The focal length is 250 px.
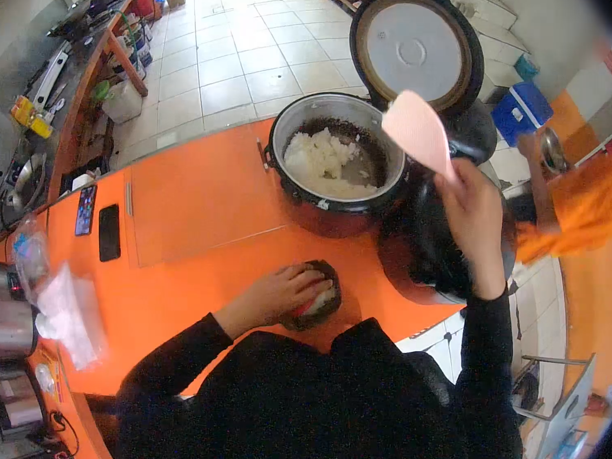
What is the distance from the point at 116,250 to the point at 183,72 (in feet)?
6.65

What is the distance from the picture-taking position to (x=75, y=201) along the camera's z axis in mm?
565

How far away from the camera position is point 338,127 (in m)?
0.53

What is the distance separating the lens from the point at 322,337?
476 millimetres

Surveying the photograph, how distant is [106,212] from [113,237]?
0.298 ft

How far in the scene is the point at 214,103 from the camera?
5.430 ft

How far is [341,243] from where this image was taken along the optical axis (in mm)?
486

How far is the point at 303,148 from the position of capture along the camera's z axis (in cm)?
52.1

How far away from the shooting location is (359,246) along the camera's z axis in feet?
1.61

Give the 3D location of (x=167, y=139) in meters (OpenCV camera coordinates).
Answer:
(-0.428, -0.285, 0.666)

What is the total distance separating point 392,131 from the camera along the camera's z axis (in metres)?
0.28

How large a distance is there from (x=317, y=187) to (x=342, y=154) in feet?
0.31

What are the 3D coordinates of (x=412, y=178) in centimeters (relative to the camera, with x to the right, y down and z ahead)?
(19.7, -9.1, 42.3)

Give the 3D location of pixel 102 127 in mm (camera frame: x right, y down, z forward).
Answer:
(-1597, -832, 1388)

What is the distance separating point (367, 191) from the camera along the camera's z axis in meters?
0.48
